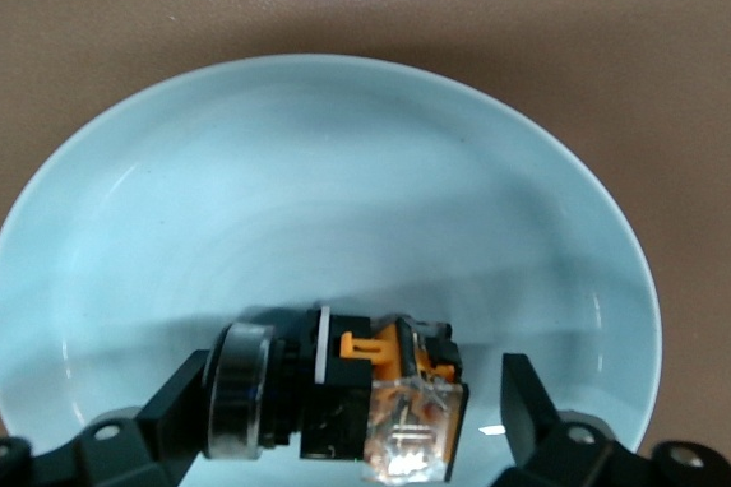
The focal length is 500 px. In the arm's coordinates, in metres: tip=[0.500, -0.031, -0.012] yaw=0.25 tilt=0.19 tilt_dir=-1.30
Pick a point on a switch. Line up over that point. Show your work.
Switch: at (338, 402)
Going straight down, the gripper lands at: (365, 366)
Gap right in the picture ≈ -0.005 m
Gap up in the picture ≈ 0.017 m (as if seen from straight overhead; perspective puts the point's pixel below the landing spot)
Picture right, in the arm's axes = (cos(yaw), sin(yaw)) = (cos(0.25), sin(0.25)) = (0.969, 0.247)
Picture up, in the arm's axes = (-sin(yaw), cos(yaw)) = (-0.247, 0.969)
Move = gap right × picture right + gap up × picture up = -0.005 × (0.969, 0.247) + 0.017 × (-0.247, 0.969) = (-0.009, 0.015) m
Goal = tip + move = (0.500, -0.031) + (-0.009, 0.015) = (0.491, -0.016) m
Distance to move = √((-0.009)² + 0.015²) = 0.017 m
Lined up to begin with (within 0.02 m)? 0.017 < 0.02, so yes
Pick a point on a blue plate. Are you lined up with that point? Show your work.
Blue plate: at (325, 199)
Going straight down, the gripper lands at: (365, 366)
Gap right in the picture ≈ -0.009 m
Gap up in the picture ≈ 0.062 m
Picture right, in the arm's axes = (cos(yaw), sin(yaw)) = (cos(0.25), sin(0.25)) = (0.969, 0.247)
Picture up, in the arm's axes = (-sin(yaw), cos(yaw)) = (-0.247, 0.969)
Move = gap right × picture right + gap up × picture up = -0.009 × (0.969, 0.247) + 0.062 × (-0.247, 0.969) = (-0.024, 0.058) m
Goal = tip + move = (0.500, -0.031) + (-0.024, 0.058) = (0.476, 0.027) m
Distance to move = √((-0.024)² + 0.058²) = 0.063 m
Lined up (within 0.02 m)? 0.063 ≥ 0.02, so no
